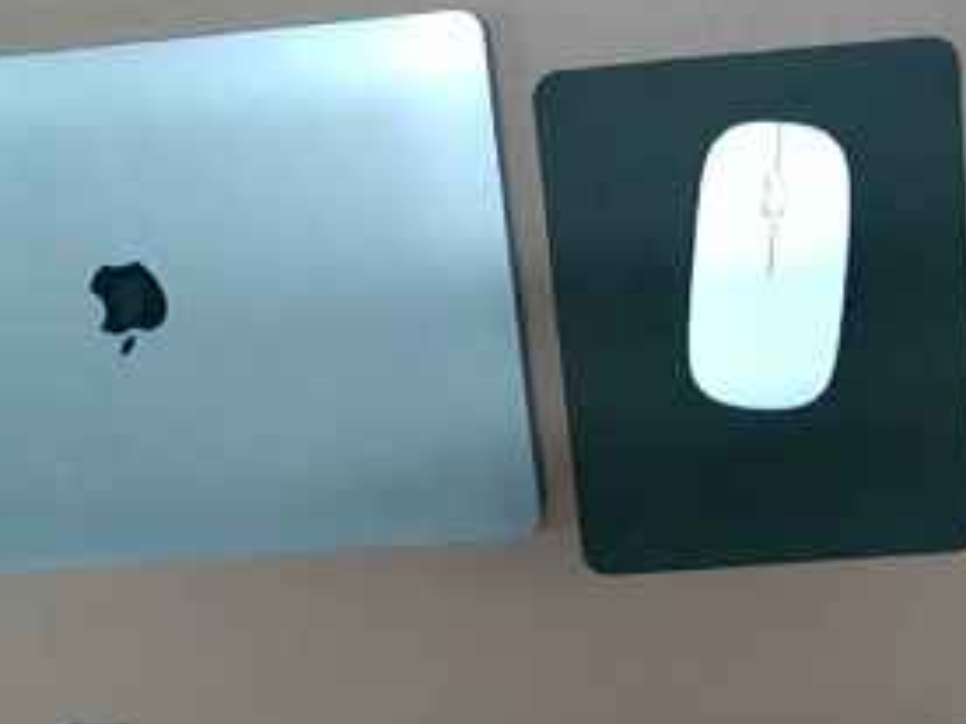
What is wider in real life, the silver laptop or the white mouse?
The silver laptop
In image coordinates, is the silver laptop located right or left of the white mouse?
Left
